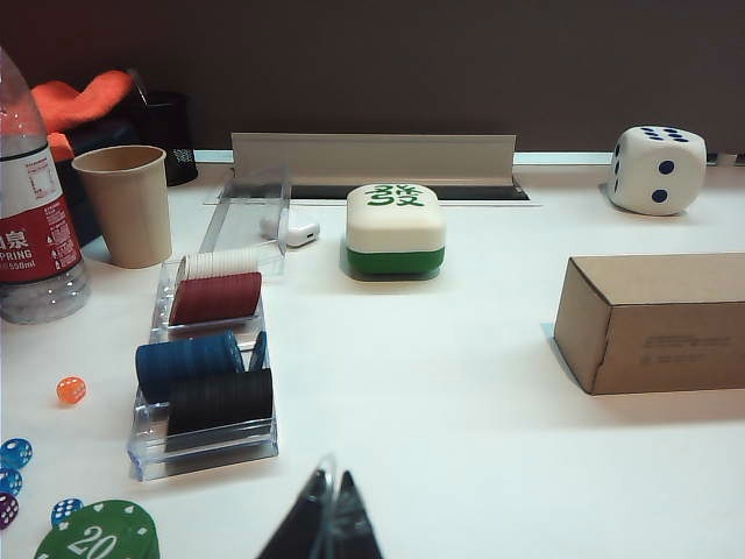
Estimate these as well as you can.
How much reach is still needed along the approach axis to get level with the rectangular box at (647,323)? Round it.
0.20 metres

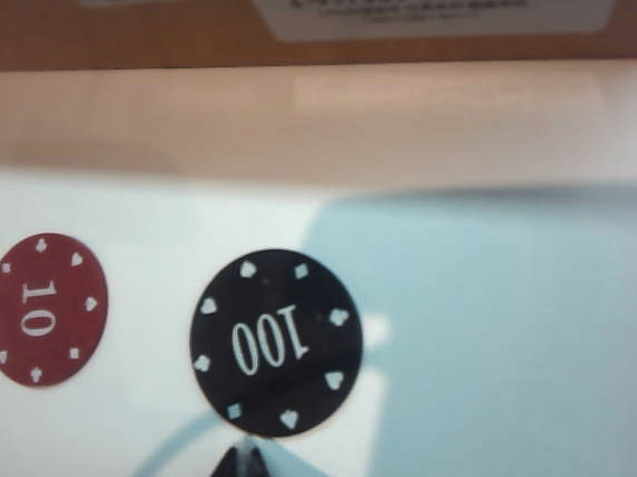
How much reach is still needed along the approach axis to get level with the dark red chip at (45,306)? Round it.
0.04 metres

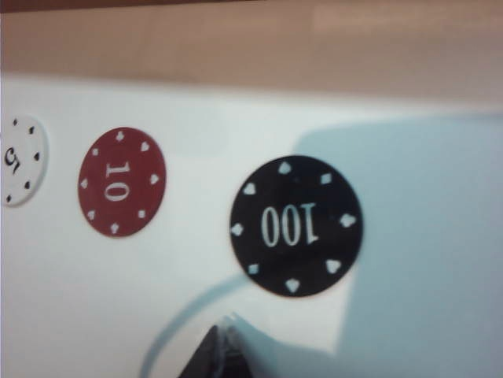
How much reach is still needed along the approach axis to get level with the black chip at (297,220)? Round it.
0.02 metres

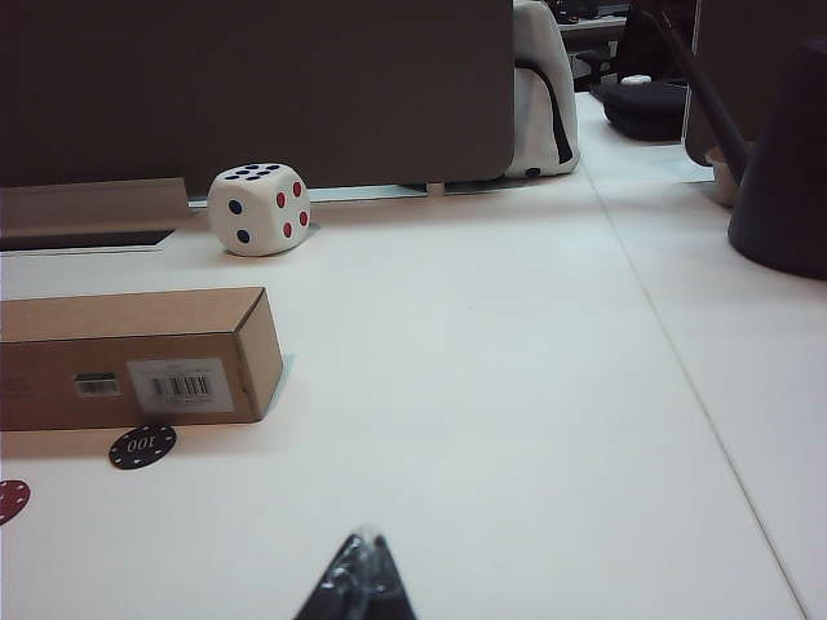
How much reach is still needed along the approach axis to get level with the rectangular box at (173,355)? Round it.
0.22 metres

